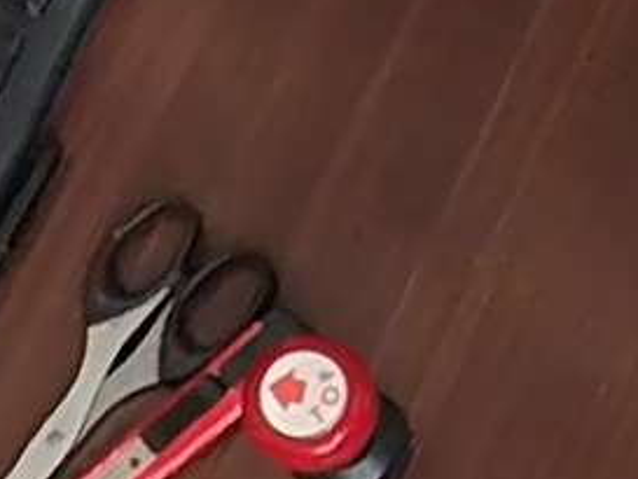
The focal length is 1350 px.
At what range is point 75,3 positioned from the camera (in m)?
0.479

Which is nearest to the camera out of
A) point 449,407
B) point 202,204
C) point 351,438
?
point 351,438

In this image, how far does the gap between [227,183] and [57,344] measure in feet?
0.260

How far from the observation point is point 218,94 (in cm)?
47.5

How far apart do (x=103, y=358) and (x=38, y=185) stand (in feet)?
0.220

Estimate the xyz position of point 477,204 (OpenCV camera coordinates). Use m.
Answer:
(0.053, -0.012, 0.451)

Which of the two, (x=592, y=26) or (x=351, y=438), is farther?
(x=592, y=26)

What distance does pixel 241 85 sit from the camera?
0.477 metres

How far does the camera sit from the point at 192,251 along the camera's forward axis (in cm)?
45.0

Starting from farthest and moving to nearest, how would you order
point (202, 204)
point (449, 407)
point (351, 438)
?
point (202, 204), point (449, 407), point (351, 438)

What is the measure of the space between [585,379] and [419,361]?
0.053 meters

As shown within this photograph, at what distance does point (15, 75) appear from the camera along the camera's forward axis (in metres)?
0.473

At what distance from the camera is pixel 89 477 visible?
1.398ft

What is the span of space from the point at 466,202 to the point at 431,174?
0.016 metres

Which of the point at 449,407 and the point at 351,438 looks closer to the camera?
the point at 351,438

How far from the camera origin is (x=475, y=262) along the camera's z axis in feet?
1.440

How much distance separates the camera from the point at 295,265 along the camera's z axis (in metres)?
0.447

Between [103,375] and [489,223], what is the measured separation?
0.442 ft

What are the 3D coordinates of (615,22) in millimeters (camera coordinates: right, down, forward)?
(103, -75, 465)

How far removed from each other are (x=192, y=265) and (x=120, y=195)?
0.040m

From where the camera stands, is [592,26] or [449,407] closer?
[449,407]

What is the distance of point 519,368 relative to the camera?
0.423 metres

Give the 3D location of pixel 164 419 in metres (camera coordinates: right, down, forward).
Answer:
(-0.048, 0.056, 0.424)
